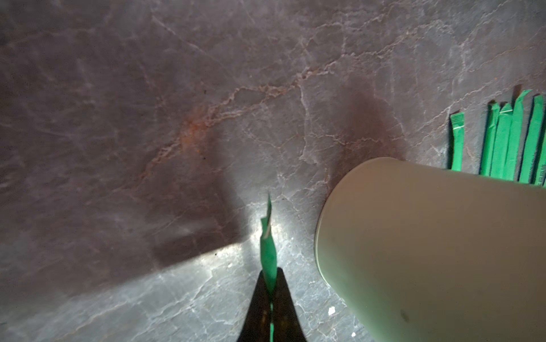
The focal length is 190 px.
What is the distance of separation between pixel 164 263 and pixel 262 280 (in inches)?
2.10

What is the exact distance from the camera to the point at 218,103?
94 millimetres

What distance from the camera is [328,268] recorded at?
12.4 centimetres

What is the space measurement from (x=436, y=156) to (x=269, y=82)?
0.521ft

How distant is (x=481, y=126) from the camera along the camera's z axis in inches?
7.06

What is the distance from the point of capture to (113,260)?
0.299 feet

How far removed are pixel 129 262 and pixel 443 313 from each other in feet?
0.428

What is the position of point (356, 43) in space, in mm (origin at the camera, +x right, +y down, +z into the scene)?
(51, -71, 115)

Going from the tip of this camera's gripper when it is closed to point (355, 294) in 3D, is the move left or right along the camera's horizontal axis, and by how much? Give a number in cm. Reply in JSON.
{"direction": "right", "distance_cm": 4.5}

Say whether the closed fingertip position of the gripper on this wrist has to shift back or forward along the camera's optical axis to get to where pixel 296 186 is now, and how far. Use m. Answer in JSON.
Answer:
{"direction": "forward", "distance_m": 0.024}

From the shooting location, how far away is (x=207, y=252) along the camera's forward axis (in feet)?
0.352

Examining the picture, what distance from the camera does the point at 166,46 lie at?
0.270ft

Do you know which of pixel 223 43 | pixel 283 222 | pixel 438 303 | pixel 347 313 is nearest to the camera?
pixel 438 303

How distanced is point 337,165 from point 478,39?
0.516 ft

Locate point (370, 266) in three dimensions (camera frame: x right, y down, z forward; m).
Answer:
(0.048, 0.044, 0.092)

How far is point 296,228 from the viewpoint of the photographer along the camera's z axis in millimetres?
126

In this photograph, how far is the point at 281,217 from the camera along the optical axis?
12.0cm

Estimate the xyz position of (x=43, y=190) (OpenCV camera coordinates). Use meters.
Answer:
(-0.092, 0.008, 0.077)

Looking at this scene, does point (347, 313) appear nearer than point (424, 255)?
No

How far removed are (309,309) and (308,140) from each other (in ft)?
0.390

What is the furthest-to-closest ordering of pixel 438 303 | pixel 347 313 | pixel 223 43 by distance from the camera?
pixel 347 313 > pixel 223 43 > pixel 438 303

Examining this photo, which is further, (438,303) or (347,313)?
(347,313)

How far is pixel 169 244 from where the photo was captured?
0.099 meters

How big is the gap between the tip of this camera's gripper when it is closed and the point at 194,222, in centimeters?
4.8

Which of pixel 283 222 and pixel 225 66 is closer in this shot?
pixel 225 66

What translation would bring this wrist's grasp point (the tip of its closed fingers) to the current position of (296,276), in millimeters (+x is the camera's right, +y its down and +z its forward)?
(18, 19, 39)

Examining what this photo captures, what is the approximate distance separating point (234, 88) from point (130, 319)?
123mm
